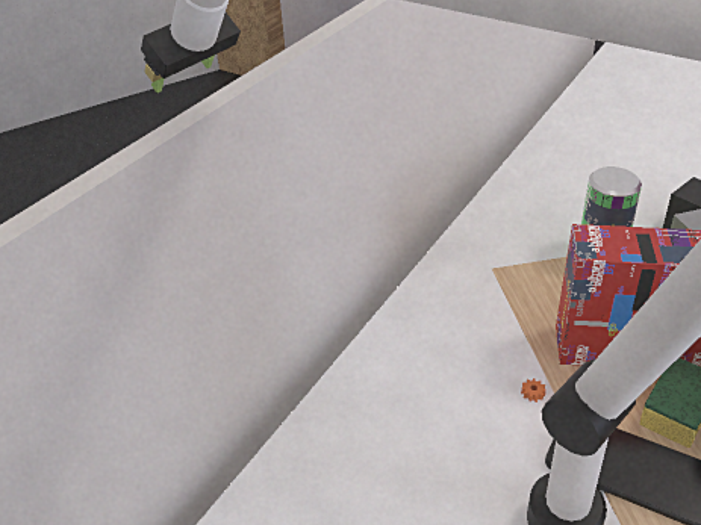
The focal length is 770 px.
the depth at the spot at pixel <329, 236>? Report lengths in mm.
858
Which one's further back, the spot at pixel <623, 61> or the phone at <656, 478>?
spot at pixel <623, 61>
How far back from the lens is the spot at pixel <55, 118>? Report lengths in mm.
2702
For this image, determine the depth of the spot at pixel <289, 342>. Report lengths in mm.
858
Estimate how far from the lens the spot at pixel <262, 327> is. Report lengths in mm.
797
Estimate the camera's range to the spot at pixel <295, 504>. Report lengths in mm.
760
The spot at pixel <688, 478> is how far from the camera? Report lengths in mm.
743
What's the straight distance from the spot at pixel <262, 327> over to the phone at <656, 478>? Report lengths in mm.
422
